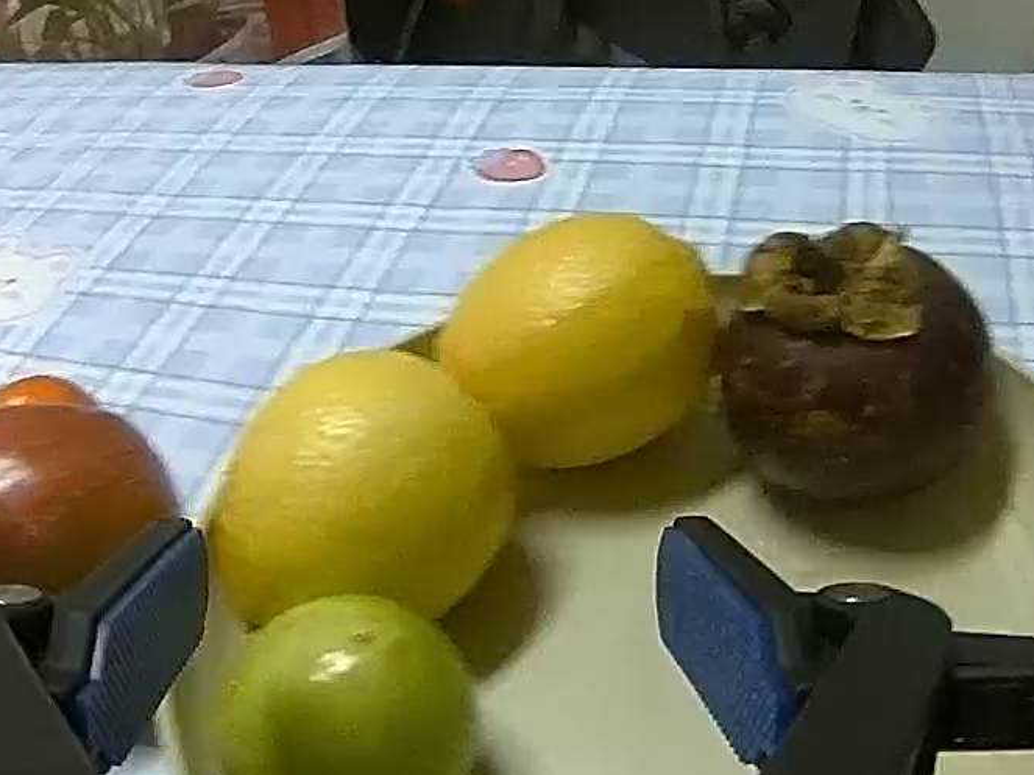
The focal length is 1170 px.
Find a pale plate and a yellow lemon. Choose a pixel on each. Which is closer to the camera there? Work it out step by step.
Pale plate: at (602, 753), depth: about 20.7 cm
Yellow lemon: at (585, 331), depth: about 24.4 cm
Depths: 20.7 < 24.4
Closer: pale plate
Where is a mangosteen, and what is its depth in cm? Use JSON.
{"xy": [853, 353], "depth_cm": 22.0}
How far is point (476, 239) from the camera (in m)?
0.380
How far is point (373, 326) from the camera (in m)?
0.346
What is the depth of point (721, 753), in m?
0.201
